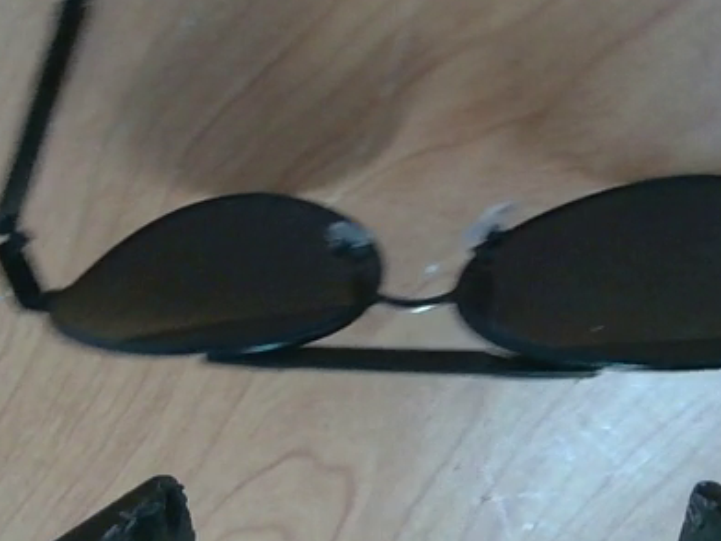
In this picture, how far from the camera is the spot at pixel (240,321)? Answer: The depth is 0.112 meters.
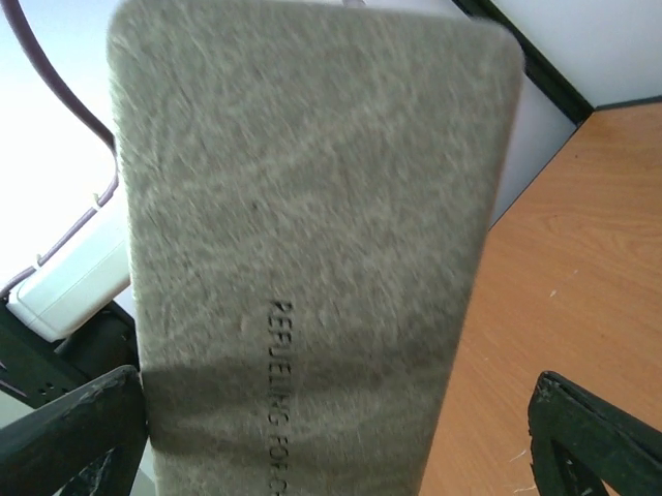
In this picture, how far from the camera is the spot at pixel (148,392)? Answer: The depth is 0.083 meters.
